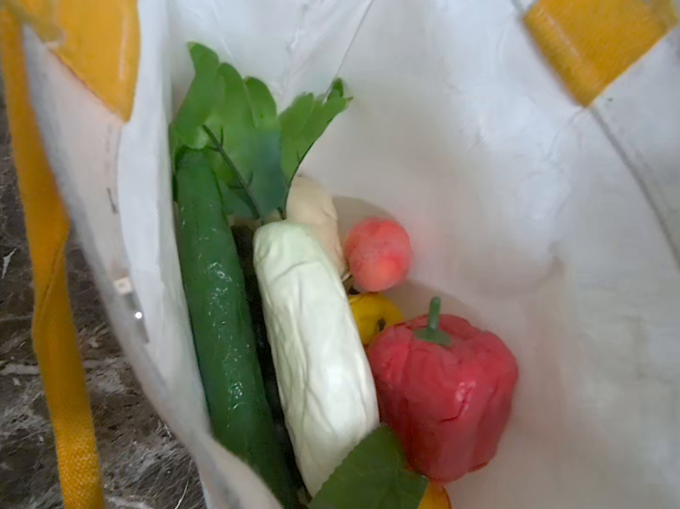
[request] how far apart the red pepper seen at (x=443, y=366) and the cucumber seen at (x=214, y=285)
Tell me briefly.
[reply] Roughly 11.0 centimeters in a straight line.
[request] Across, is the peach seen at (x=379, y=244) bigger than 2 centimeters?
[reply] yes
[request] Please compare the red pepper seen at (x=443, y=366) and the peach seen at (x=379, y=244) and say which is nearer to the camera. Tell me briefly.
[reply] The red pepper.
[request] Work out how far the cucumber seen at (x=214, y=285) is from the camera's viewpoint. Tell me briefly.
[reply] Somewhere near 19.3 centimeters.
